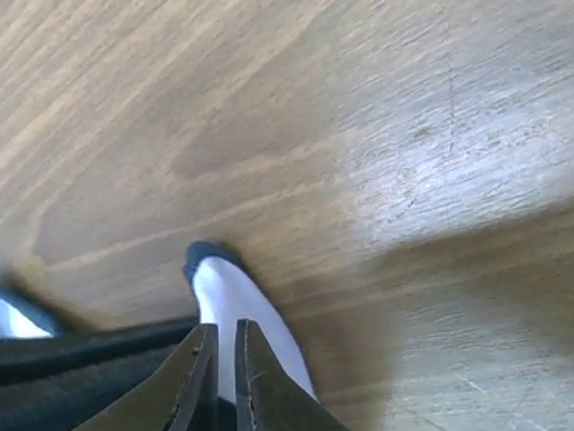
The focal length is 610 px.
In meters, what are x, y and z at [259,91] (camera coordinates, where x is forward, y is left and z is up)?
(0.177, 0.008, 0.035)

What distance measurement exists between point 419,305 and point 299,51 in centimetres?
7.4

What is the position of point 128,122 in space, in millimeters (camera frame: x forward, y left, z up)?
(215, 56, 33)

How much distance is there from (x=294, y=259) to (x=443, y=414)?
6.0 centimetres

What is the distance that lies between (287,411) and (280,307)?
0.328ft

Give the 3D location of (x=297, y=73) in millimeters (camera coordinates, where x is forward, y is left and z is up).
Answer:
(168, -3, 38)

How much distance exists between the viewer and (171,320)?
0.207 m

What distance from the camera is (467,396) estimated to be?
0.157 m

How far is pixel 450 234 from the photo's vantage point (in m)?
0.151

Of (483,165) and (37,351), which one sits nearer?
(483,165)

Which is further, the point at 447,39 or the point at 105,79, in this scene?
the point at 105,79

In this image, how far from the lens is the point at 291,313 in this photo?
18.8 cm

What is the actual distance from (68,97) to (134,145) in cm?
4.1

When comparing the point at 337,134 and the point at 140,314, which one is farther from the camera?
the point at 140,314

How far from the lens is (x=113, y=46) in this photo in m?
0.211

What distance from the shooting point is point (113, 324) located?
252mm

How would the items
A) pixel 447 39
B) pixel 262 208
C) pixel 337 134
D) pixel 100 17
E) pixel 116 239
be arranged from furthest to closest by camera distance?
1. pixel 116 239
2. pixel 100 17
3. pixel 262 208
4. pixel 337 134
5. pixel 447 39

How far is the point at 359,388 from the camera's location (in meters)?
0.178

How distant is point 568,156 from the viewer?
13.2cm

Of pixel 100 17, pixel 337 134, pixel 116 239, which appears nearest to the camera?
pixel 337 134

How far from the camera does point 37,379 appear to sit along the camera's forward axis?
0.178m

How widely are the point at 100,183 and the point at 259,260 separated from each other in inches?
3.19
